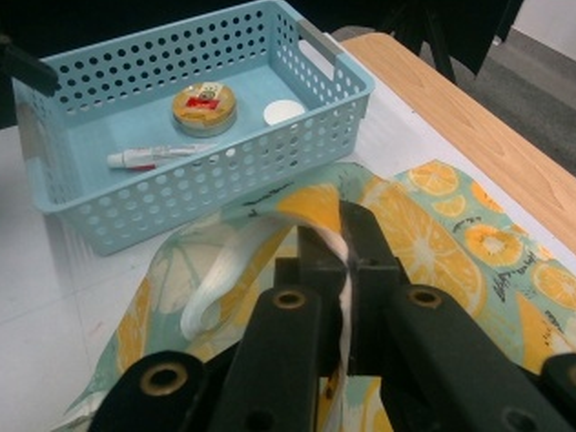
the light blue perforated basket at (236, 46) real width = 30 cm.
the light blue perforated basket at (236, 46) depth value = 48 cm.
